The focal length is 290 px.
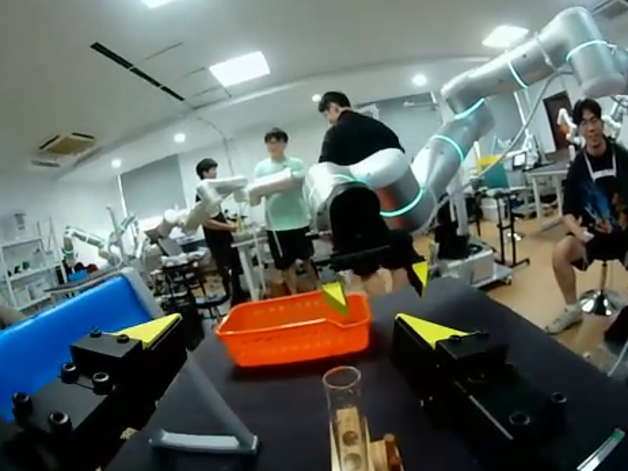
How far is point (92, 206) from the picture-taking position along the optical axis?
14.640ft

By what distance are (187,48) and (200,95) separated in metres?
1.161

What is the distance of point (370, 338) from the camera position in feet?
1.790

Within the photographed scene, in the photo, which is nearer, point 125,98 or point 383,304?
point 383,304

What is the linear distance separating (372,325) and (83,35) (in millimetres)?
2469

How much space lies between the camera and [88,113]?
2303 millimetres

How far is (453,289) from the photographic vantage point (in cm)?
65.2

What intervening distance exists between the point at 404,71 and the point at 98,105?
163.05 inches

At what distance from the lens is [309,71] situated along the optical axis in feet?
10.888

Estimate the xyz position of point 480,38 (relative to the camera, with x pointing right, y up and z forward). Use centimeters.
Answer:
(243.0, 264.3, 281.7)

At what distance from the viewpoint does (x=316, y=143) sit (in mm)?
5151

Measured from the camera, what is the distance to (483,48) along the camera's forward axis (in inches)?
123.73

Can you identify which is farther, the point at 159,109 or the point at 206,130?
the point at 206,130

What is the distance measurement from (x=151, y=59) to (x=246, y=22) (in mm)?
931

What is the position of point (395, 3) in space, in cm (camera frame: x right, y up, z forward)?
(84.3, 215.7, 199.4)

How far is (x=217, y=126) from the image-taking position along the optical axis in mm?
4326

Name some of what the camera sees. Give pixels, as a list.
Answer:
- tube [343, 411]
